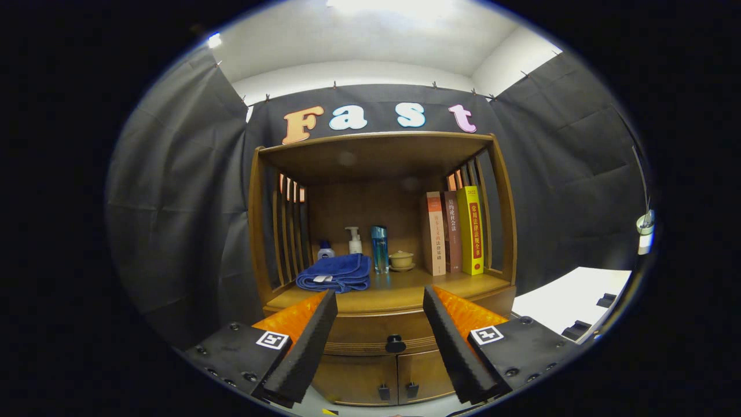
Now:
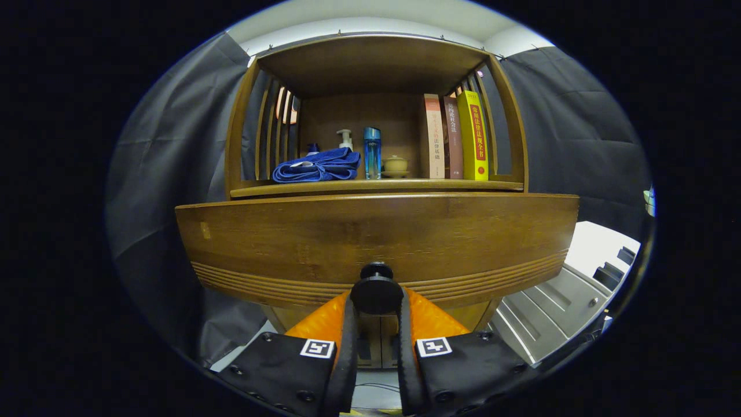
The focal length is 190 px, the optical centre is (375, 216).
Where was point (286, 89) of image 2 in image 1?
[292, 180]
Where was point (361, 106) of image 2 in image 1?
[365, 197]
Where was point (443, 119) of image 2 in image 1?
[444, 218]
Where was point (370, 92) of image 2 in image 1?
[373, 181]
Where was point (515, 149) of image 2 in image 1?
[507, 255]
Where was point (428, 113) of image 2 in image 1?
[431, 214]
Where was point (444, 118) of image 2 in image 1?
[445, 217]
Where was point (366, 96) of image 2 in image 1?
[369, 185]
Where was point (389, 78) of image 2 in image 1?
[392, 170]
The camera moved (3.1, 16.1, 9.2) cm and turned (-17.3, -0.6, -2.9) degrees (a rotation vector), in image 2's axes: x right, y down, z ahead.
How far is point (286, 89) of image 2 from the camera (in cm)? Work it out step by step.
In image 1: (292, 180)
Lens distortion: too large to triangulate
Depth ≈ 42.5 cm
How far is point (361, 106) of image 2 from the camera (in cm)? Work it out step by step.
In image 1: (365, 197)
Lens distortion: too large to triangulate
Depth ≈ 58.6 cm
